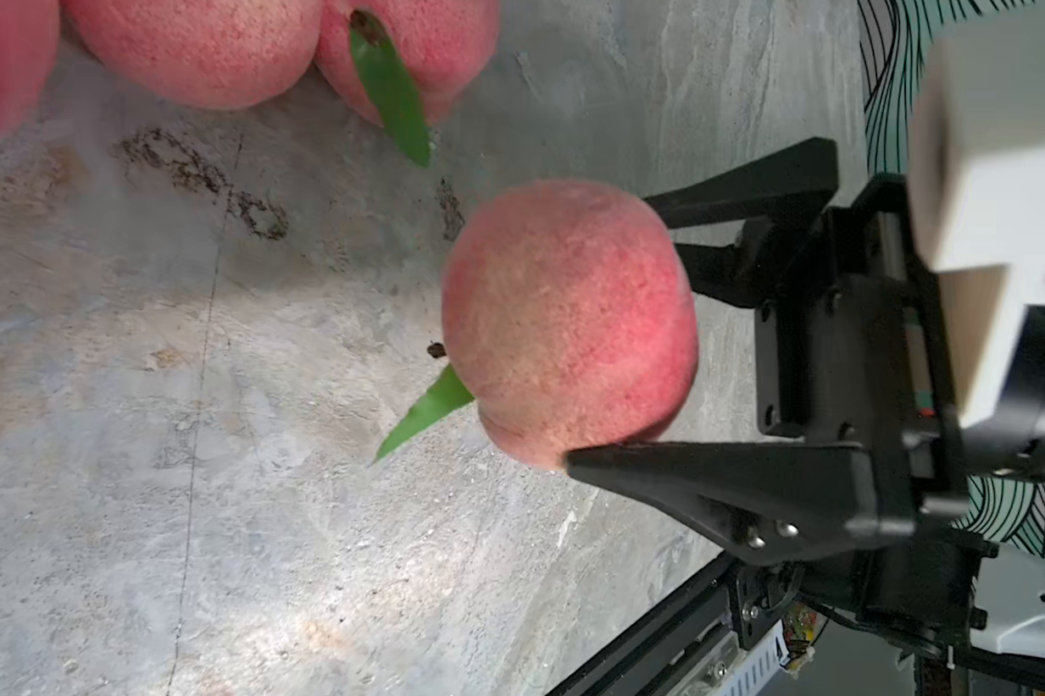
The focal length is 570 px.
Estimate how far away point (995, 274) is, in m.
0.12
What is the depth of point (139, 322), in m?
0.20
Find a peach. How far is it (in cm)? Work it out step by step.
Position in the image: (569, 309)
Opposite edges: (448, 356), (686, 280)
Apparent size = √((686 − 448)² + (356 − 280)²) = 250 px
Physical size ≈ 7.3 cm
Distance from the camera = focal length × physical size / apparent size = 570 × 7.3 / 250 = 16.6 cm
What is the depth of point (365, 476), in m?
0.26
